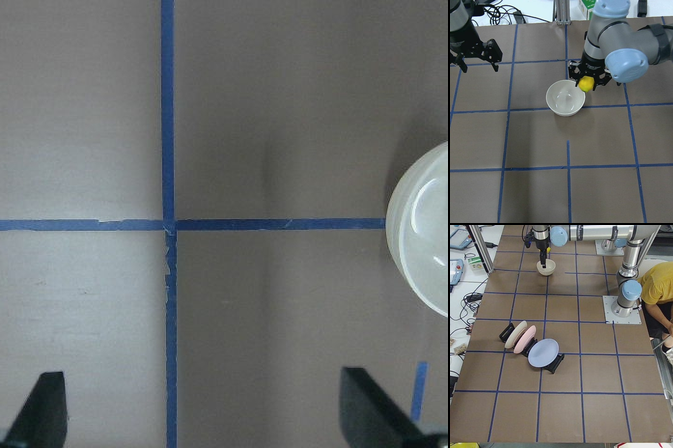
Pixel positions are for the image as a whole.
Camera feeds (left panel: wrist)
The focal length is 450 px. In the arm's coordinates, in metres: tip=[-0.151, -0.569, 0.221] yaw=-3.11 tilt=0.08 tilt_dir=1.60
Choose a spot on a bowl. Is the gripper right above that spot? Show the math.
Bowl: pixel (436, 241)
Where the gripper would land: (180, 230)
Error right in the picture ≈ 0.225 m
Error up in the picture ≈ -0.014 m
Picture right, in the arm's axes = (cos(yaw), sin(yaw)) = (cos(-3.11), sin(-3.11)) = (-1.000, -0.032)
Picture up, in the arm's axes = (-sin(yaw), cos(yaw)) = (0.032, -1.000)
Move = error right × picture right + error up × picture up = 0.225 × (-1.000, -0.032) + (-0.014) × (0.032, -1.000) = (-0.225, 0.007) m
New position = tip + move = (-0.151, -0.569) + (-0.225, 0.007) = (-0.376, -0.562) m
Length of the move = √((-0.225)² + 0.007²) = 0.225 m
Lined up (within 0.02 m)? 0.225 ≥ 0.02, so no
